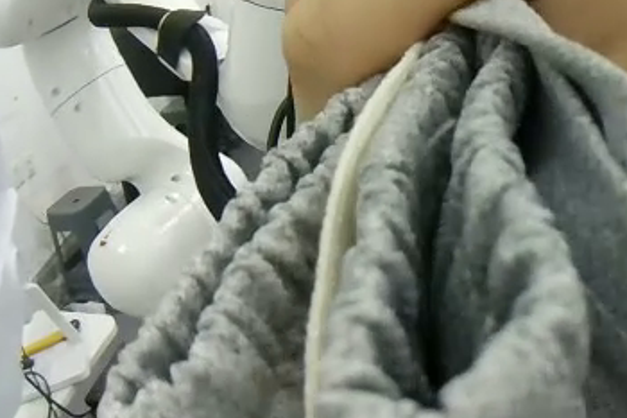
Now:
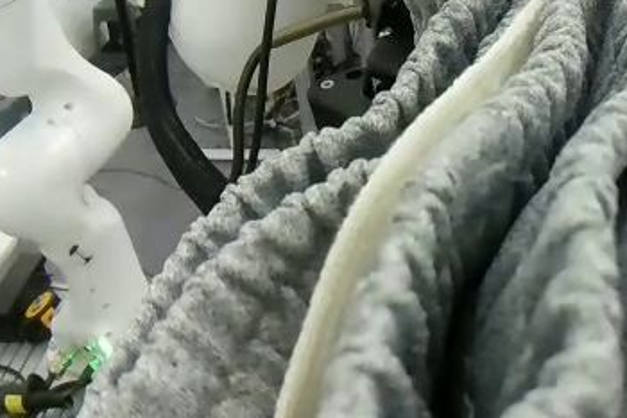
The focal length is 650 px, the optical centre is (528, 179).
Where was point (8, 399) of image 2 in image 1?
out of view
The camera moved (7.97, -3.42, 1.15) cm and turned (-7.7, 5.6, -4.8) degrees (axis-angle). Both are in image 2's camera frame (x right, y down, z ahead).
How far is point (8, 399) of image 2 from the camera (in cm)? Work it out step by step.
In image 1: out of view, so can't triangulate
Depth by eye ≈ 61.8 cm
